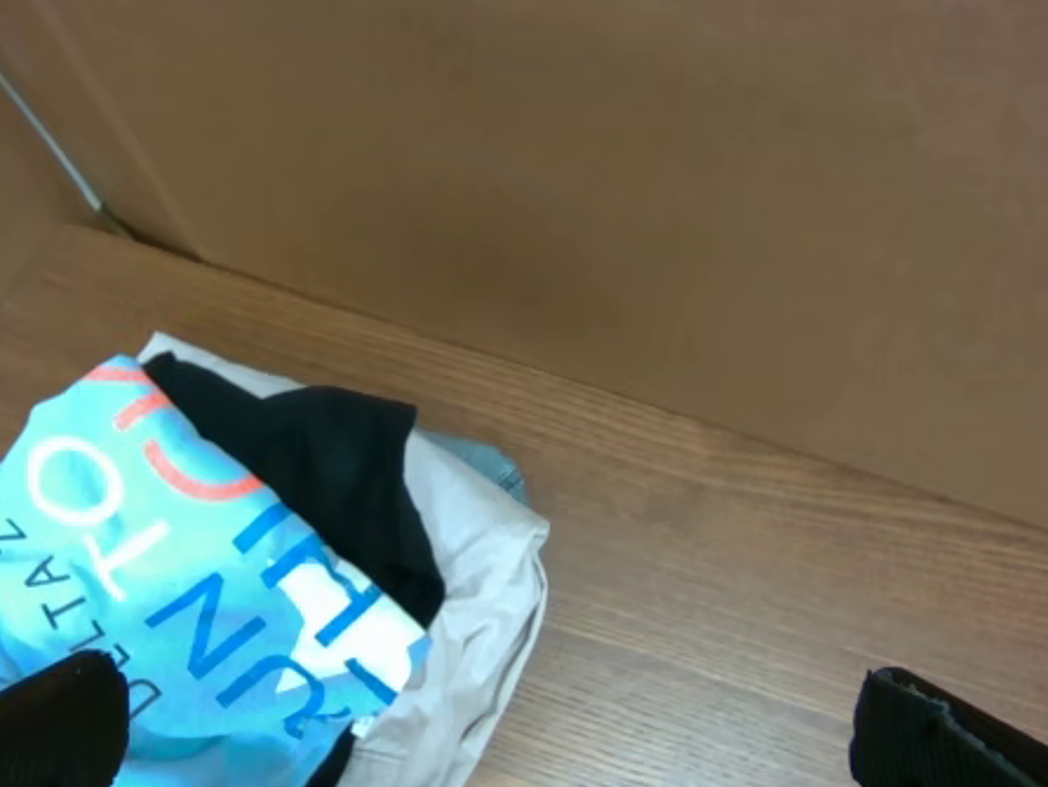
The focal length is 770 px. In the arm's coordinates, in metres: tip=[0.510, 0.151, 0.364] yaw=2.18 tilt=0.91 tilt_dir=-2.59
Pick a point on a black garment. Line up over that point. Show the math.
Black garment: at (332, 480)
Going straight down, the gripper lands at: (440, 773)
Offset right in the image: about -0.060 m
Offset up in the image: about 0.132 m
Image right, in the arm's axes = (cos(yaw), sin(yaw)) = (cos(2.18), sin(2.18)) = (-0.572, 0.820)
Image up, in the arm's axes = (-sin(yaw), cos(yaw)) = (-0.820, -0.572)
Move = offset right * image right + offset up * image up = -0.060 * (-0.572, 0.820) + 0.132 * (-0.820, -0.572) = (-0.074, -0.125) m
Goal = tip + move = (0.510, 0.151) + (-0.074, -0.125) = (0.436, 0.026) m
Length of the move = sqrt((-0.074)^2 + (-0.125)^2) = 0.145 m
Lined up before moving (within 0.02 m)? 0.145 >= 0.02, so no
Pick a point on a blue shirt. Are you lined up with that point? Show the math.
Blue shirt: at (50, 614)
Going straight down, the gripper lands at: (440, 773)
Offset right in the image: about -0.149 m
Offset up in the image: about 0.048 m
Image right, in the arm's axes = (cos(yaw), sin(yaw)) = (cos(2.18), sin(2.18)) = (-0.572, 0.820)
Image up, in the arm's axes = (-sin(yaw), cos(yaw)) = (-0.820, -0.572)
Move = offset right * image right + offset up * image up = -0.149 * (-0.572, 0.820) + 0.048 * (-0.820, -0.572) = (0.046, -0.150) m
Goal = tip + move = (0.510, 0.151) + (0.046, -0.150) = (0.556, 0.001) m
Length of the move = sqrt(0.046^2 + (-0.150)^2) = 0.157 m
Lined up (within 0.02 m)? 0.157 >= 0.02, so no
